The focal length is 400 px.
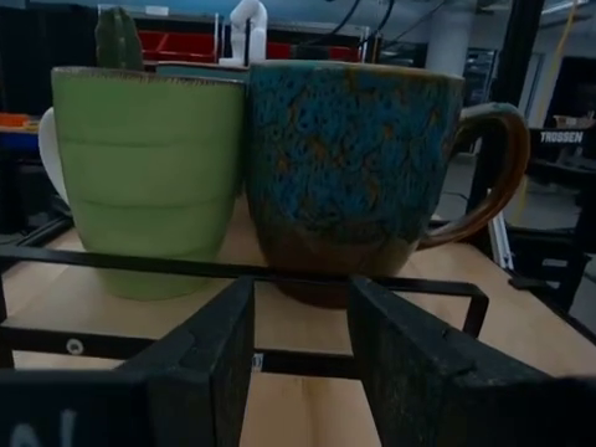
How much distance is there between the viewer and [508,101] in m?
0.705

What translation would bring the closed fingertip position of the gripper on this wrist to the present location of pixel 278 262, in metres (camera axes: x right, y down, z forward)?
(-0.012, -0.002, 0.081)

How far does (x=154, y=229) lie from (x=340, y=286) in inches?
3.32

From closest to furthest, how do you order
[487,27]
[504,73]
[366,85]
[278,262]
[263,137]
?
[366,85] → [263,137] → [278,262] → [504,73] → [487,27]

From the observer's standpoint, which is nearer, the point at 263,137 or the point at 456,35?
the point at 263,137

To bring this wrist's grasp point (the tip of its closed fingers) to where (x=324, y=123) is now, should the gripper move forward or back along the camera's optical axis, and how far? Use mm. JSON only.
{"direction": "forward", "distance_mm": 46}

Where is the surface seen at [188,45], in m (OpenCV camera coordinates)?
(-1.004, -1.621, 3.594)

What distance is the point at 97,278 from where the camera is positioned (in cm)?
19.0

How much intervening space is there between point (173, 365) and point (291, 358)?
111mm

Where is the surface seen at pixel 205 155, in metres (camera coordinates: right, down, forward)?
(-0.039, -0.028, 0.166)

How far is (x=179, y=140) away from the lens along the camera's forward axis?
0.514ft

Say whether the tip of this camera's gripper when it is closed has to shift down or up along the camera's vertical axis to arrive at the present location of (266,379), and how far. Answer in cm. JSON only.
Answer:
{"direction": "down", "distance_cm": 12.0}

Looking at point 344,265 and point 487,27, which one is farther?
point 487,27

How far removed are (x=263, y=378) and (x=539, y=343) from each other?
0.324 m

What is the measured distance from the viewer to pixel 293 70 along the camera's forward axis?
154mm

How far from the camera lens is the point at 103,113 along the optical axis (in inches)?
5.79

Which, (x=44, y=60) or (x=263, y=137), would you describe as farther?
(x=44, y=60)

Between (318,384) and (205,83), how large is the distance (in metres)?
0.291

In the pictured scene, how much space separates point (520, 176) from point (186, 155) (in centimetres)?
16.5

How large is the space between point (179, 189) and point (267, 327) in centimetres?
7.0

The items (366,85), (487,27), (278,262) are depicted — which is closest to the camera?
(366,85)

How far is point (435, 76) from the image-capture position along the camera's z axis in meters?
0.155

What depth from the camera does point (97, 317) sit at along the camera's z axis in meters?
0.167

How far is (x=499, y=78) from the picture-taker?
70.2 cm

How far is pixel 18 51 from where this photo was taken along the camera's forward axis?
3.504 m

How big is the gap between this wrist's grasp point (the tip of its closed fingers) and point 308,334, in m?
0.070

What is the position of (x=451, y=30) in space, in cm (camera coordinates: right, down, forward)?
(189.1, -239.7, 511.3)
